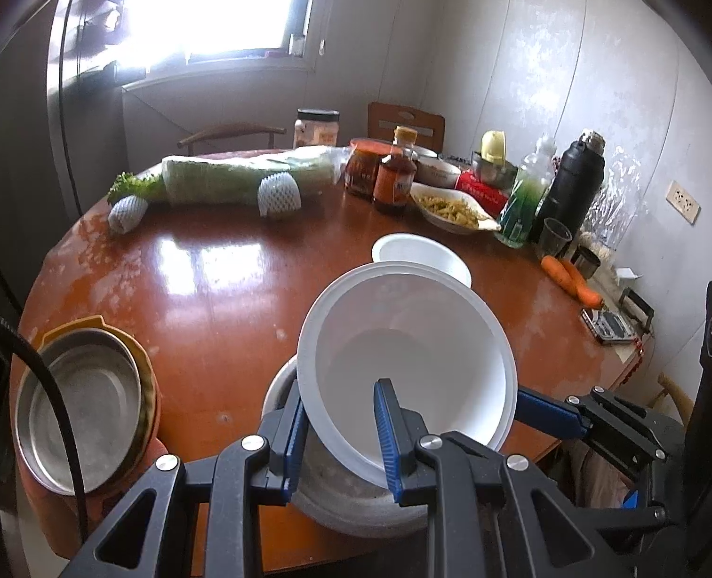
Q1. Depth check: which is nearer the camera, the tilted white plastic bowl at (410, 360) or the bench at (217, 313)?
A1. The tilted white plastic bowl

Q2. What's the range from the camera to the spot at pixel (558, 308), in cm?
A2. 39 cm

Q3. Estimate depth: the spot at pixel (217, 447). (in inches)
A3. 7 in

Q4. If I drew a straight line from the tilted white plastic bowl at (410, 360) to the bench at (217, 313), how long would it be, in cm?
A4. 20 cm

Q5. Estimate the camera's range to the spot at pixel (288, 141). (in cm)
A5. 126 cm

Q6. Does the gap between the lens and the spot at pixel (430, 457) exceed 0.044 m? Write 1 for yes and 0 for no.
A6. 1

